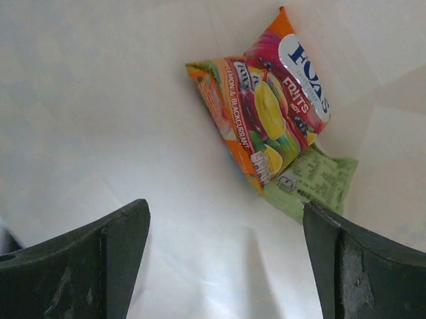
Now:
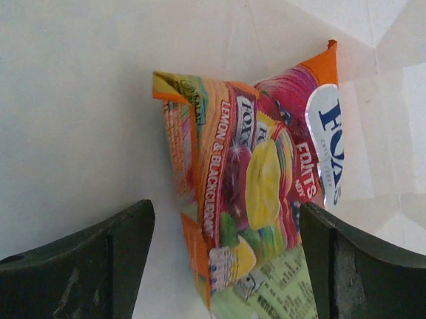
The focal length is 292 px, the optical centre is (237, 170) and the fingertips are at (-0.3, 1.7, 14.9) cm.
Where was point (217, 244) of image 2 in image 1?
[253, 151]
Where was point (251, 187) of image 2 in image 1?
[261, 113]
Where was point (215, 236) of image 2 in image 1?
[250, 146]
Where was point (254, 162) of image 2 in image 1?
[257, 97]
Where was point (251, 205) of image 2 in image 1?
[265, 124]
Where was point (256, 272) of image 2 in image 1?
[290, 175]
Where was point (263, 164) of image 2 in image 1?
[264, 97]
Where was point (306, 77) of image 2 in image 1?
[272, 36]
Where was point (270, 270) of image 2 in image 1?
[299, 171]
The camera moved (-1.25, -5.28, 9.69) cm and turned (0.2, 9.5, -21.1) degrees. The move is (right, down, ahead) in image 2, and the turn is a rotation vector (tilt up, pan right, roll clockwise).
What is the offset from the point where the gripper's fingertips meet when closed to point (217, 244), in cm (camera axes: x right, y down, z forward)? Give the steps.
Same point in image 1: (253, 151)
Lens distortion: small
Corrected for the turn = (253, 151) rotated by (-0.2, -9.5, 21.1) degrees = (211, 150)
Parallax in y = 150 - 244 = -94 px
Pixels from centre = 150 - 170 = -20 px
Depth = (focal length × move down - pixels from centre × move ahead) / parallax = (292 × (-5.28) - (-20) × 9.69) / (-94) = (-1541.76 - (-193.8)) / (-94) = -1347.96 / (-94) = 14.3 cm
Right of the camera = (x - centre x) × depth / focal length = (217 - 237) × 14.3 / 292 = -1.0 cm
Down from the camera = (y - centre y) × depth / focal length = (244 - 170) × 14.3 / 292 = 3.6 cm
From the fingertips = (right, down, depth) - fingertips = (-1.0, 3.6, 14.3) - (-0.3, 1.7, 14.9) = (-0.7, 1.9, -0.6) cm
Would closing now pinch that exact spot? yes
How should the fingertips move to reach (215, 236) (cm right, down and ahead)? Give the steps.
Same point in image 1: (250, 146)
Lens distortion: small
Corrected for the turn = (250, 146) rotated by (-0.2, -9.5, 21.1) degrees = (210, 144)
Parallax in y = 144 - 236 = -92 px
Pixels from centre = 144 - 170 = -26 px
Depth = (focal length × move down - pixels from centre × move ahead) / parallax = (292 × (-5.28) - (-26) × 9.69) / (-92) = (-1541.76 - (-251.94)) / (-92) = -1289.82 / (-92) = 14.0 cm
Right of the camera = (x - centre x) × depth / focal length = (215 - 237) × 14.0 / 292 = -1.1 cm
Down from the camera = (y - centre y) × depth / focal length = (236 - 170) × 14.0 / 292 = 3.2 cm
From the fingertips = (right, down, depth) - fingertips = (-1.1, 3.2, 14.0) - (-0.3, 1.7, 14.9) = (-0.8, 1.5, -0.9) cm
Would closing now pinch that exact spot? yes
